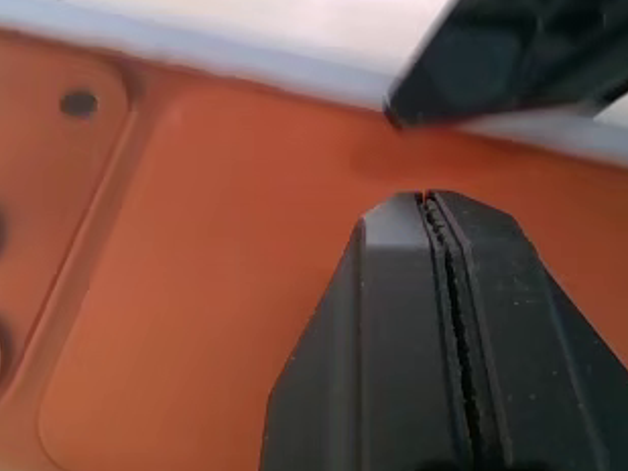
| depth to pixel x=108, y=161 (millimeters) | 133 |
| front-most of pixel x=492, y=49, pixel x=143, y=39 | pixel x=492, y=49 |
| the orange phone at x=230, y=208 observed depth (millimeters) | 128 |
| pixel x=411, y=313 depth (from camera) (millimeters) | 68 |
